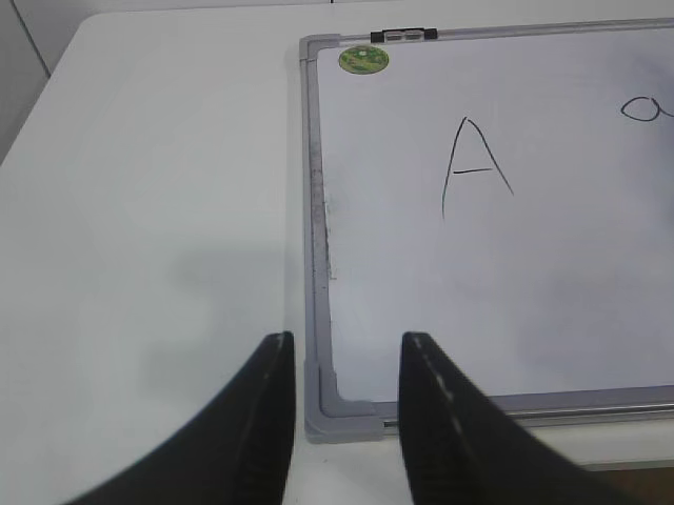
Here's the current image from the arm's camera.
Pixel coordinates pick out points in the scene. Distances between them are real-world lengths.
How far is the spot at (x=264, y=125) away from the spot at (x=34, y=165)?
approx. 21.4 centimeters
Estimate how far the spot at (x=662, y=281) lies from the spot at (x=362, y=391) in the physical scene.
approx. 23.0 centimeters
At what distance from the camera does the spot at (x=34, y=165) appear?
approx. 48.1 centimeters
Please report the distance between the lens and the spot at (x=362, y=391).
approx. 32.5 centimeters
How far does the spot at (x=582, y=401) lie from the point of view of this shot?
approx. 31.6 centimeters
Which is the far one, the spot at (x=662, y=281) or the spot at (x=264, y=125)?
the spot at (x=264, y=125)
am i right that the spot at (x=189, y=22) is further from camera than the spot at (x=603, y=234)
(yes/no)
yes
